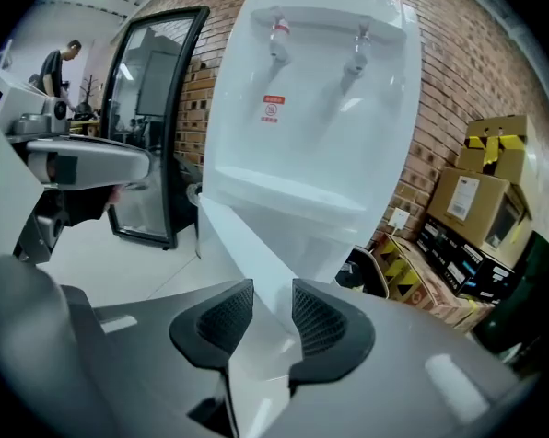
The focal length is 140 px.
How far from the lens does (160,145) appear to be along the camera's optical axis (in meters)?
0.365

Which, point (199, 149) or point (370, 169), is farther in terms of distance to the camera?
point (199, 149)

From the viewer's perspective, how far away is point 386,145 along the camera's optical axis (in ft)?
0.466

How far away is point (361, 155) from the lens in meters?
0.166

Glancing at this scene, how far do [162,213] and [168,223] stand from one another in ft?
0.149

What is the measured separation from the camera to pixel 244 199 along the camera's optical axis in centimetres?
20.2

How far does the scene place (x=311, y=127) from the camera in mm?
174

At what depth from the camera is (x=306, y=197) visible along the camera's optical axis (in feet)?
0.563

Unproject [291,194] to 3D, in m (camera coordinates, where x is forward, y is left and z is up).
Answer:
(0.172, -0.022, 0.031)

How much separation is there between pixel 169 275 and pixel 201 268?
0.452ft

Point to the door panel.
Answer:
(238, 257)

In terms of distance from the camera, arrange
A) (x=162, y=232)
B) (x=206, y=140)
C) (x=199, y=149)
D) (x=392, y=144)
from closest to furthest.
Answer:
1. (x=392, y=144)
2. (x=206, y=140)
3. (x=162, y=232)
4. (x=199, y=149)

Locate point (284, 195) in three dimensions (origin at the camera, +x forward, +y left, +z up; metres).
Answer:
(0.173, -0.012, 0.030)

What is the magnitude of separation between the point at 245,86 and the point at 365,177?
23.1cm

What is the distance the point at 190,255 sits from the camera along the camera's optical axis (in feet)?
1.883

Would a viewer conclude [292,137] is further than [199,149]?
No

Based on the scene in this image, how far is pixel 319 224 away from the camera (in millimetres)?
193

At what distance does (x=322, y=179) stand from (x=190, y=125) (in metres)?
0.838
